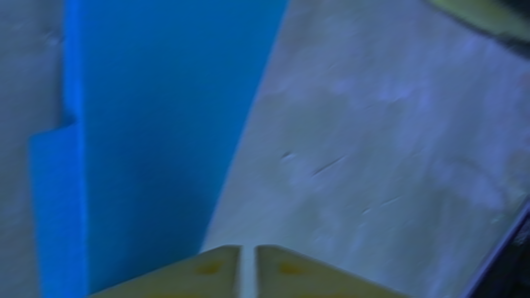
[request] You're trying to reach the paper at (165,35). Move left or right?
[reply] Left
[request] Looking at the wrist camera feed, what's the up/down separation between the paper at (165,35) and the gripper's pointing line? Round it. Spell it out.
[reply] Four centimetres up
